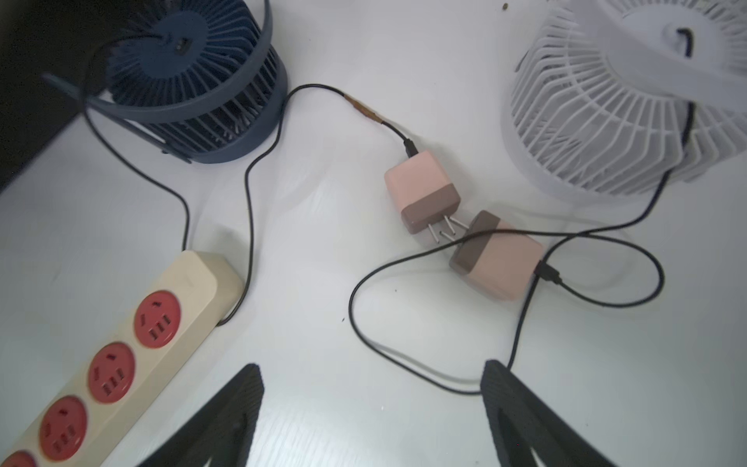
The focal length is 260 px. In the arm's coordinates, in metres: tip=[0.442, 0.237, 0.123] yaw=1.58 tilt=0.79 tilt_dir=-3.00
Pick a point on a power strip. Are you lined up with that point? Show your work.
Power strip: at (99, 404)
Where the gripper would land, going straight down: (389, 350)
Gap right in the image ≈ -0.204 m
Gap up in the image ≈ -0.036 m
Image right, in the arm's axes = (cos(yaw), sin(yaw)) = (cos(1.58), sin(1.58)) = (-0.009, 1.000)
Image up, in the arm's axes = (-sin(yaw), cos(yaw)) = (-1.000, -0.009)
Move = gap right · image right + gap up · image up = -0.204 · (-0.009, 1.000) + (-0.036) · (-1.000, -0.009) = (0.038, -0.204) m
Target = tip + move = (0.442, 0.237) + (0.038, -0.204) = (0.480, 0.033) m
Distance to move = √(0.038² + (-0.204)²) = 0.208 m
Lined up (within 0.02 m)? 0.208 ≥ 0.02, so no
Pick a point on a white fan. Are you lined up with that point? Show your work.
White fan: at (608, 81)
Where the gripper would land, going straight down: (389, 350)
Gap right in the image ≈ 0.128 m
Gap up in the image ≈ 0.137 m
Image right, in the arm's axes = (cos(yaw), sin(yaw)) = (cos(1.58), sin(1.58)) = (-0.009, 1.000)
Image up, in the arm's axes = (-sin(yaw), cos(yaw)) = (-1.000, -0.009)
Move = gap right · image right + gap up · image up = 0.128 · (-0.009, 1.000) + 0.137 · (-1.000, -0.009) = (-0.138, 0.127) m
Target = tip + move = (0.442, 0.237) + (-0.138, 0.127) = (0.304, 0.364) m
Distance to move = √((-0.138)² + 0.127²) = 0.188 m
Lined up (within 0.02 m)? 0.188 ≥ 0.02, so no
